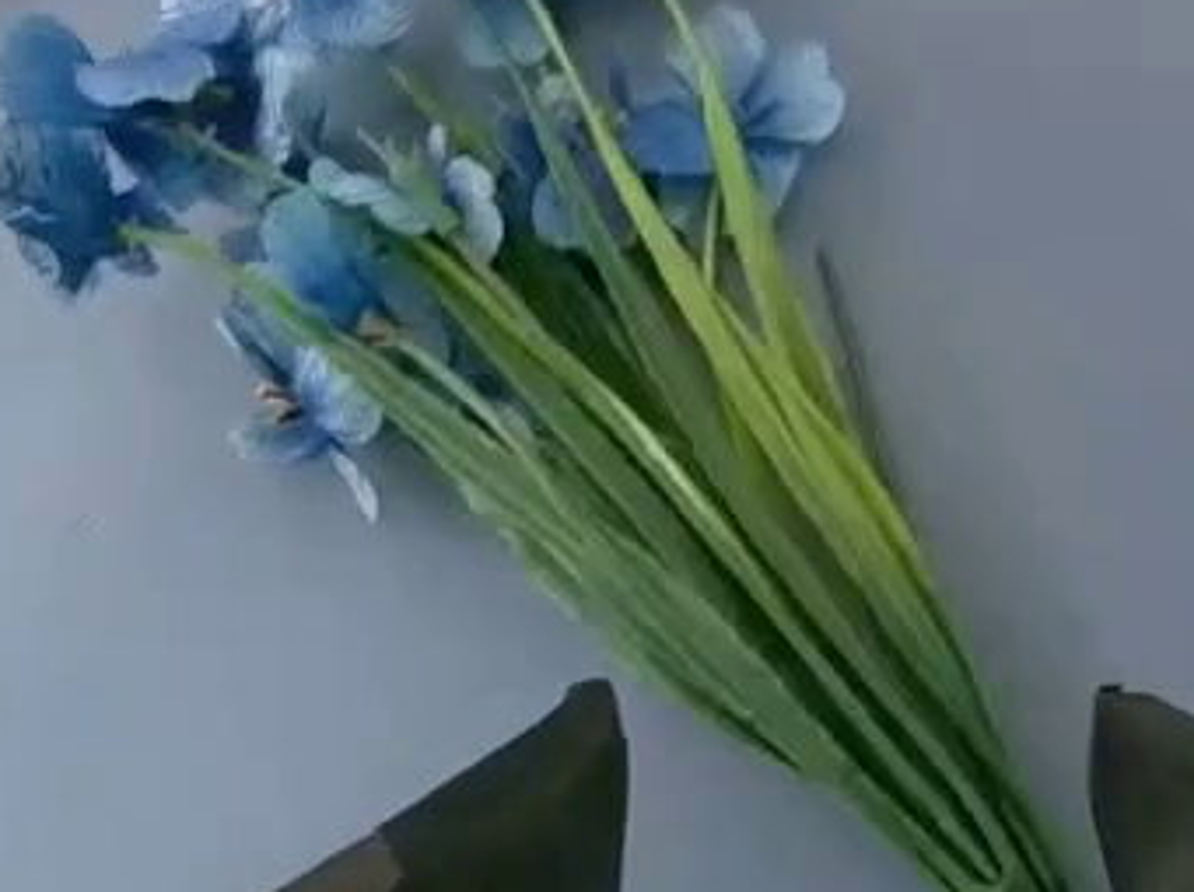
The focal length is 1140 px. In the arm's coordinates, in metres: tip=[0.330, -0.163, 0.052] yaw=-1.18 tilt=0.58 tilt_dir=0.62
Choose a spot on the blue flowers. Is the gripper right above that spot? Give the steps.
Blue flowers: at (295, 176)
Going straight down, the gripper lands at: (885, 749)
Error right in the image: about -0.081 m
Error up in the image: about 0.080 m
Image right, in the arm's axes = (cos(yaw), sin(yaw)) = (cos(-1.18), sin(-1.18)) = (0.381, -0.925)
Image up, in the arm's axes = (-sin(yaw), cos(yaw)) = (0.925, 0.381)
Move = error right * image right + error up * image up = -0.081 * (0.381, -0.925) + 0.080 * (0.925, 0.381) = (0.043, 0.105) m
Goal = tip + move = (0.330, -0.163) + (0.043, 0.105) = (0.373, -0.058) m
Length of the move = sqrt(0.043^2 + 0.105^2) = 0.113 m
Lined up (within 0.02 m)? 0.113 >= 0.02, so no
